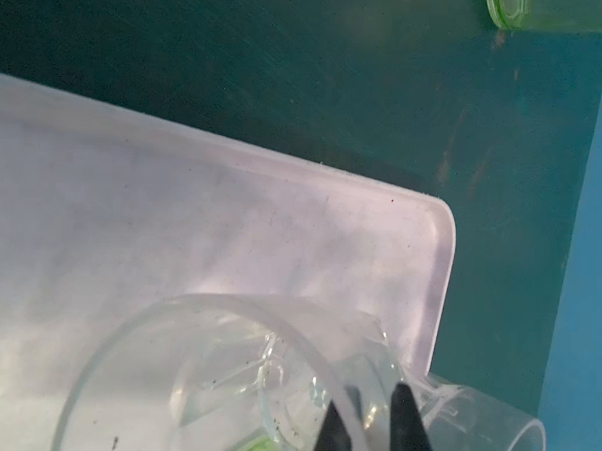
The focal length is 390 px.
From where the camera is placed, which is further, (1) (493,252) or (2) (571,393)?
(2) (571,393)

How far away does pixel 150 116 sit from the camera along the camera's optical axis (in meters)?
0.133

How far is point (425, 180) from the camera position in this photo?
0.238m

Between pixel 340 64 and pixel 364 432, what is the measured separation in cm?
14.3

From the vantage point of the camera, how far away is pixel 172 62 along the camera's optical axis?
0.448 feet

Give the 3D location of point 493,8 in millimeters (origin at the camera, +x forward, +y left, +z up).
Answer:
(241, -132, 139)

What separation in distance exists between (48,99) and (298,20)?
0.306 ft

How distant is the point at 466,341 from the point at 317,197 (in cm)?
21.3

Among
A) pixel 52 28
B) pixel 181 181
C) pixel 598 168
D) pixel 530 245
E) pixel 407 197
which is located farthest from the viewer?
pixel 598 168

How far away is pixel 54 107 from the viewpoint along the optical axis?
0.119 m

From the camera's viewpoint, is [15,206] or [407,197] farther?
[407,197]

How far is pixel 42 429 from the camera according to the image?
0.140 m

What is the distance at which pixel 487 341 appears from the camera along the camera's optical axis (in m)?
0.344

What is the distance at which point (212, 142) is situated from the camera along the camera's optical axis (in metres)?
0.146

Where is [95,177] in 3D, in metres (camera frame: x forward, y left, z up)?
(0.130, 0.061, 0.015)

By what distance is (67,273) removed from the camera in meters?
0.133

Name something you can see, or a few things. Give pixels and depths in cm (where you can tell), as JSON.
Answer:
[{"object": "tray", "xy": [36, 229], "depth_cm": 12.5}, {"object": "clear glass", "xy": [170, 411]}]

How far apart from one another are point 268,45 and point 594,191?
1.667 feet
